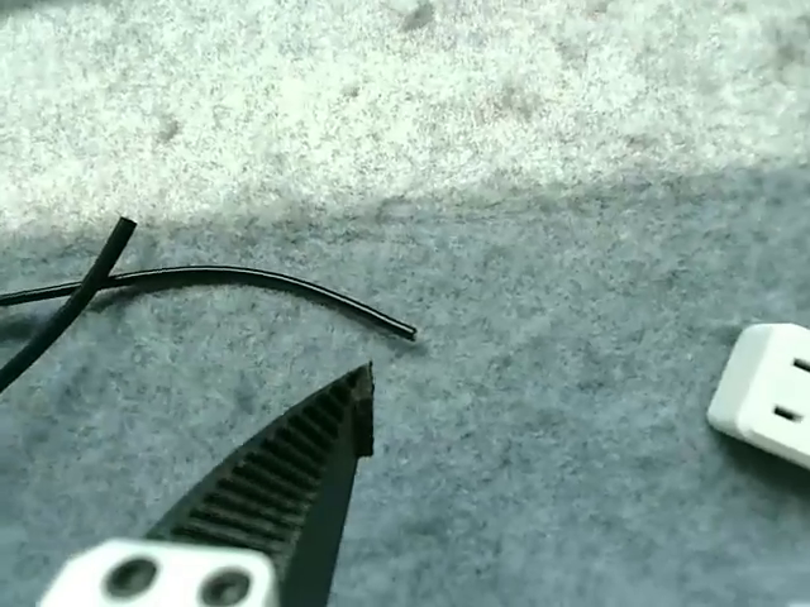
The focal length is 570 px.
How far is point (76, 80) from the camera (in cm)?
18.8
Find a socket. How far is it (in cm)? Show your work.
Position in the image: (766, 396)
Edges: (758, 324), (758, 447)
Size in the image = 447 - 324 = 123 px
Physical size ≈ 2.9 cm
Distance = focal length · physical size / size in the image = 570 · 2.9 / 123 = 13.4 cm
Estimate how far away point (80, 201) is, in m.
0.182
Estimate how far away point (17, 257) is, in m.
0.183
